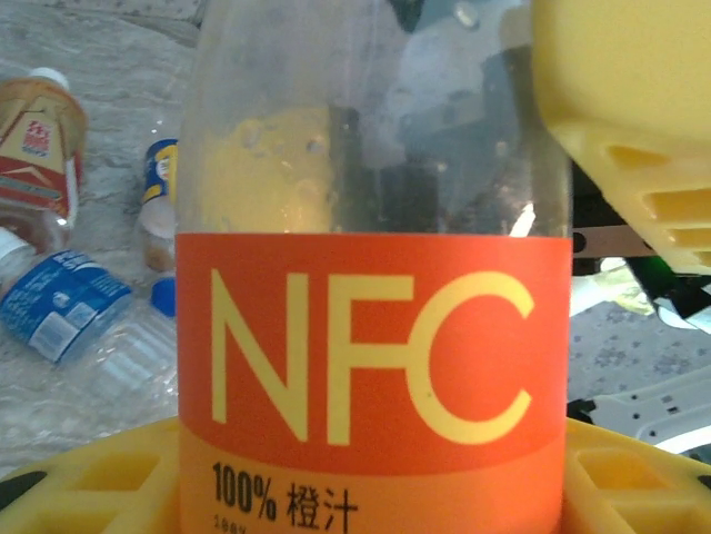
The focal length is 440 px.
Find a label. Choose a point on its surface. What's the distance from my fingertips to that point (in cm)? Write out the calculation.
Where the fingertips would meet: pixel (367, 431), depth ≈ 9.3 cm
Label: pixel (373, 381), depth ≈ 4.8 cm
Ahead = object depth − fingertip depth = 4.8 − 9.3 = -4.5 cm
Right of the fingertips ≈ 0.0 cm
Down from the fingertips ≈ -2.3 cm
Total distance = √(ahead² + right² + down²) = √((-4.5)² + 0.0² + (-2.3)²) = 5.1 cm
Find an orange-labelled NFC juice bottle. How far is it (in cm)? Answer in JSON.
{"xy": [373, 245], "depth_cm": 4.7}
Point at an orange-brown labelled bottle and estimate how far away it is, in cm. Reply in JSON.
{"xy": [42, 121], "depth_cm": 31.9}
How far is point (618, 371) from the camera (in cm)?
71.5
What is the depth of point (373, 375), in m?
0.048
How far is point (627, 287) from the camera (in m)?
0.404
